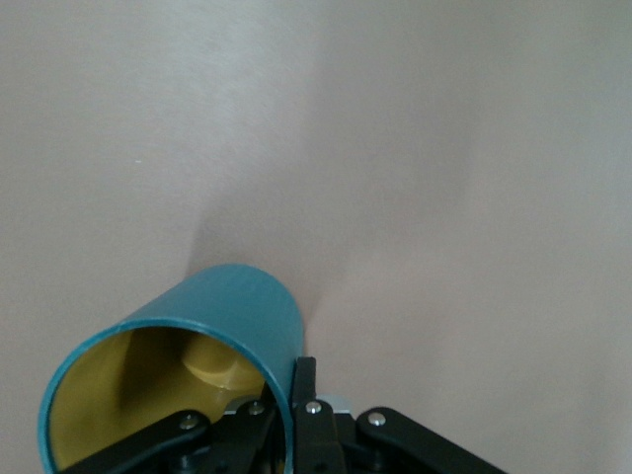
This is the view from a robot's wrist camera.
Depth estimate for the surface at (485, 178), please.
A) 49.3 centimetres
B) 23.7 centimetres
B
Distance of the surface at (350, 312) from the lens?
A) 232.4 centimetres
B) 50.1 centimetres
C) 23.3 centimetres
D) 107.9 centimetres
C
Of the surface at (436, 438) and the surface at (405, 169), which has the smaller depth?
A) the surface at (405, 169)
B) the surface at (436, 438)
B
